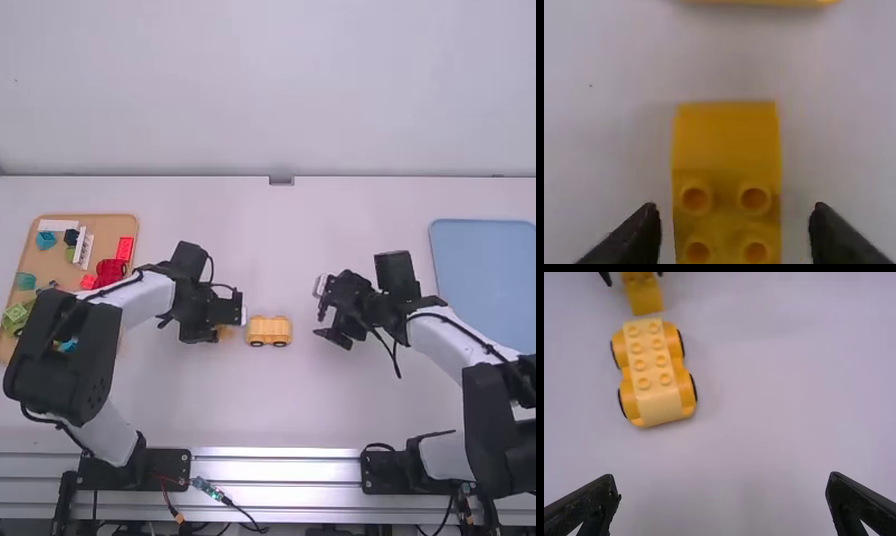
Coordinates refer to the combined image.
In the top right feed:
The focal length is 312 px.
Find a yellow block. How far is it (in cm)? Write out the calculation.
Position in the image: (726, 145)
Opposite edges: (671, 194), (780, 192)
Span in pixels = √((780 - 671)² + (194 - 192)²) = 109 px
Physical span ≈ 3.0 cm
Distance = focal length · physical span / span in pixels = 312 · 3.0 / 109 = 8.6 cm
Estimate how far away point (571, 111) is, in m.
0.107
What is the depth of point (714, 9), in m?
0.100
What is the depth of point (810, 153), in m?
0.107
